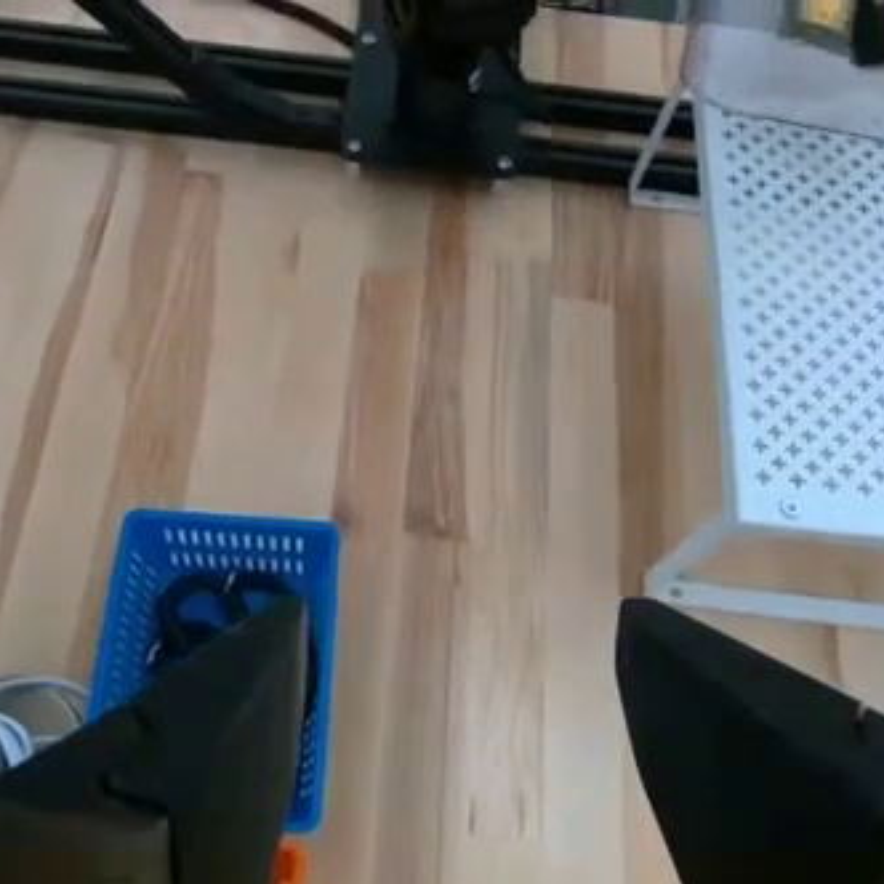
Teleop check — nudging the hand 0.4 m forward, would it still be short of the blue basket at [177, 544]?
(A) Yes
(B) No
(B) No
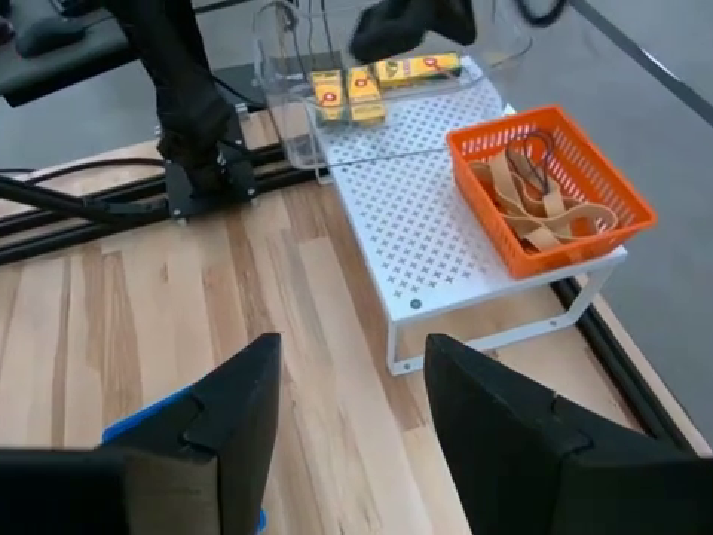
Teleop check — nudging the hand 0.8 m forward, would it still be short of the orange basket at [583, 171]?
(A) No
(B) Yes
(A) No
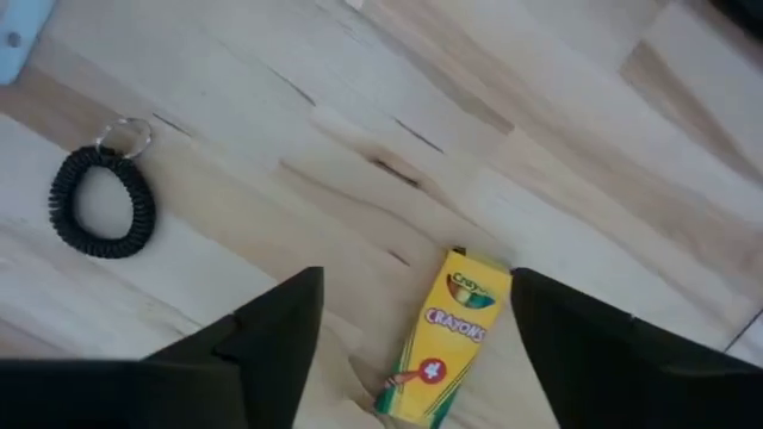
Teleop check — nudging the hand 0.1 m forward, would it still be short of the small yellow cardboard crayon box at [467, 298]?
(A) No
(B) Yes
(A) No
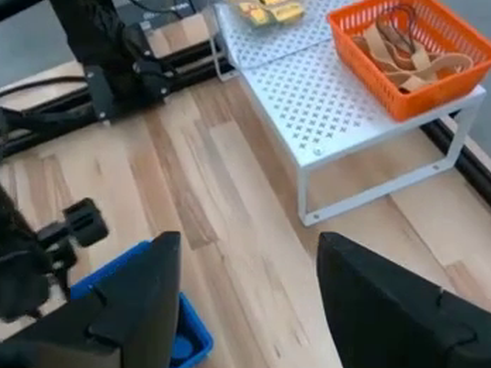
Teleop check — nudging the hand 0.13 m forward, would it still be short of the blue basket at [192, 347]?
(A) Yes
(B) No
(A) Yes
